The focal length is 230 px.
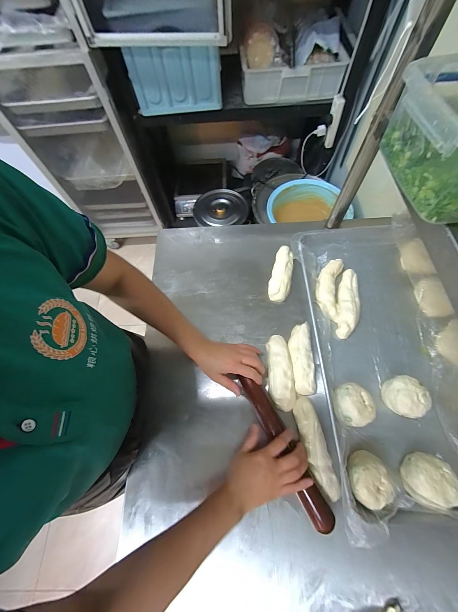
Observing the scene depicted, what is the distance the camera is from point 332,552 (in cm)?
40.7

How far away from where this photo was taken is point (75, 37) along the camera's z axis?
2.598 feet

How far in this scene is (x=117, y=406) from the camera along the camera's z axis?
1.003 feet

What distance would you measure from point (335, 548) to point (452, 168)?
60.0 cm

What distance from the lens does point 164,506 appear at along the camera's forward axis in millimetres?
438

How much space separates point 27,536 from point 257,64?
57.77 inches

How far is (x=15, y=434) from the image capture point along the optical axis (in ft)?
0.57

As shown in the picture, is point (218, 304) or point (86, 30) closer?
point (218, 304)

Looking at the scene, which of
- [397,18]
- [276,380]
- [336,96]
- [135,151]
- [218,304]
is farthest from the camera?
[135,151]

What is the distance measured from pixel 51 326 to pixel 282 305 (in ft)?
1.58

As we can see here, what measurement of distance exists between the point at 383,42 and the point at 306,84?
28.5 centimetres

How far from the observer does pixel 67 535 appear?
3.268 ft

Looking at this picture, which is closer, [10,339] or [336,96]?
[10,339]

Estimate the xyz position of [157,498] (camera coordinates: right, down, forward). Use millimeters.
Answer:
(-136, 365, 443)

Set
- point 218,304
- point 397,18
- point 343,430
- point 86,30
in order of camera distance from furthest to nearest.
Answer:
1. point 86,30
2. point 397,18
3. point 218,304
4. point 343,430

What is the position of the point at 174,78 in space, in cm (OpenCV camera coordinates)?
(-22.1, -92.7, 95.1)

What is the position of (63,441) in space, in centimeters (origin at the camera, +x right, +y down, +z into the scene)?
(-14.5, 11.8, 20.4)

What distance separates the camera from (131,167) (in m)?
1.20

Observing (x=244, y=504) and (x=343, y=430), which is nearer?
(x=244, y=504)

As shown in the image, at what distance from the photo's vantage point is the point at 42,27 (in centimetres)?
75.8

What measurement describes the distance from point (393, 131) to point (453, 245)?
18.3 cm

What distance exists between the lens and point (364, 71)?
86.2cm

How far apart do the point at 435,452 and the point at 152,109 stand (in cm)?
149.3
